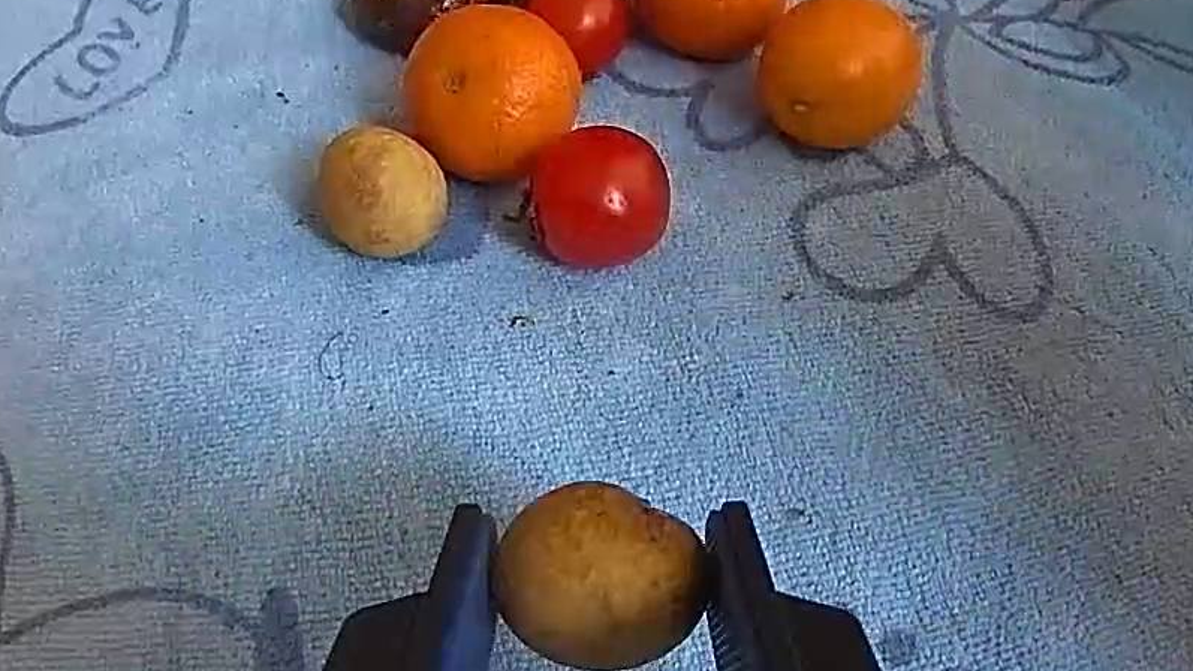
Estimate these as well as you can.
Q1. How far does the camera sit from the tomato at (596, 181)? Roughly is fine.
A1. 0.18 m.

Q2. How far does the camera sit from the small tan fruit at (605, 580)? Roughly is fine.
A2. 0.11 m.

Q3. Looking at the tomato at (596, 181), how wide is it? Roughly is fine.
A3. 0.03 m.

